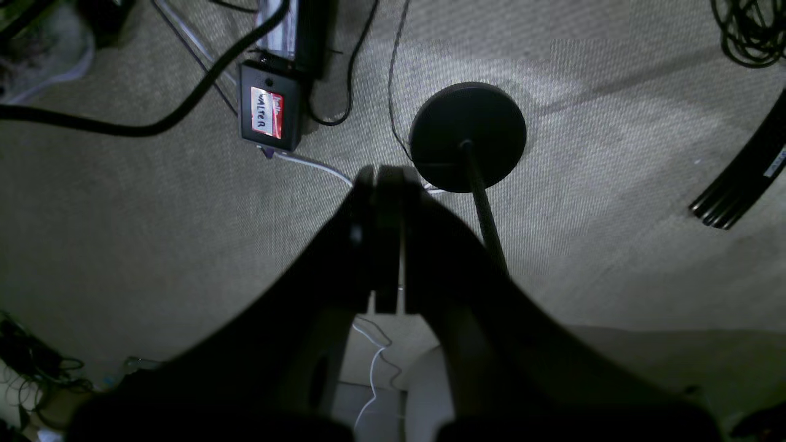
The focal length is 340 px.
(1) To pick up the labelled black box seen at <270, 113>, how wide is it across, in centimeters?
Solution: I'd estimate 10.0 centimeters.
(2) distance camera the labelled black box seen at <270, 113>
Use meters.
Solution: About 0.528 meters from the camera.
